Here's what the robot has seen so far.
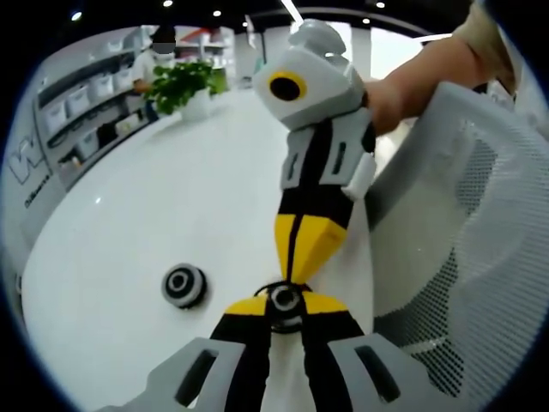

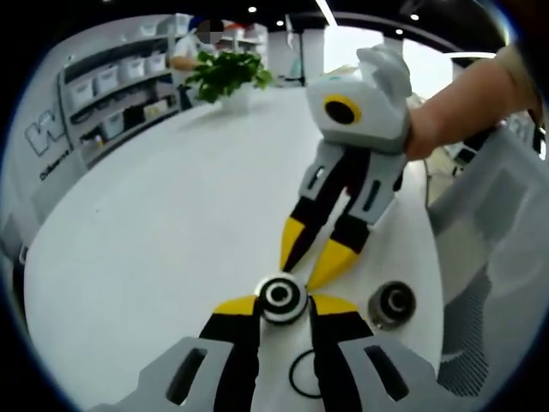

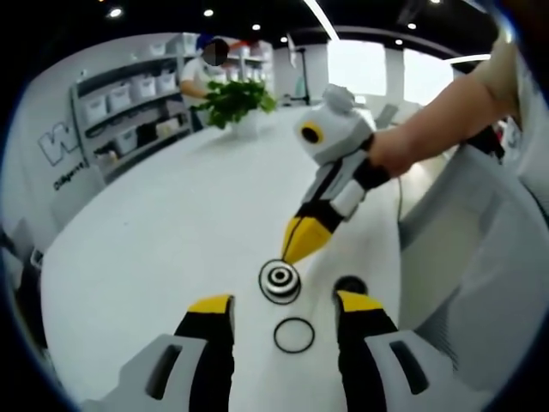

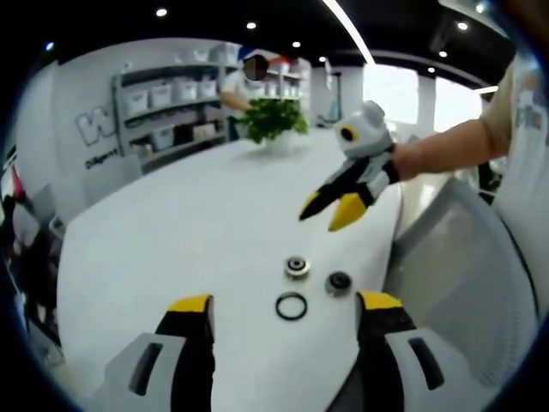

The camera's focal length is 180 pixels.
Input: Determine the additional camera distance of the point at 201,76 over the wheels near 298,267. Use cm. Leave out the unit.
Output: 173.9
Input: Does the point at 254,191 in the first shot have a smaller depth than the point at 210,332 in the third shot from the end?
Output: Nope.
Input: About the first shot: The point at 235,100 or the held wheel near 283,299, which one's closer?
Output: held wheel near 283,299
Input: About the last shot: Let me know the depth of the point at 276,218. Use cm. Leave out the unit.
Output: 42.9
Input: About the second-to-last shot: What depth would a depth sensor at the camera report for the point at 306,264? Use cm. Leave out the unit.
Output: 24.0
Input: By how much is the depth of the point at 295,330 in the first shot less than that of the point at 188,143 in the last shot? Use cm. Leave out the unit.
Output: 182.8
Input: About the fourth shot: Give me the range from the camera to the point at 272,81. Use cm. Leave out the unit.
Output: 282.6
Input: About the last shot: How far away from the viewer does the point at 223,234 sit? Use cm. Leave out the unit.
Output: 38.6
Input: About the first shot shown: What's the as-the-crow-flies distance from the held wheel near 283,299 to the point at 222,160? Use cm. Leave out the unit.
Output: 28.0
